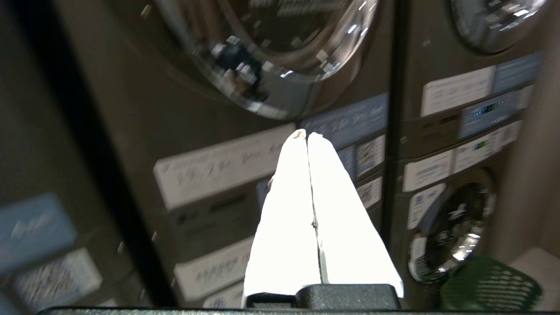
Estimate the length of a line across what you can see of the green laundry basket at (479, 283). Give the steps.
Real size ≈ 36.9 cm
Endpoints: (445, 283), (538, 284)
Size in pixels = sqrt((538 - 445)^2 + (284 - 283)^2) = 93 px
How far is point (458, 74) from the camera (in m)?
0.796
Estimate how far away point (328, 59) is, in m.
0.610
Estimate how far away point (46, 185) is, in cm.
42.8
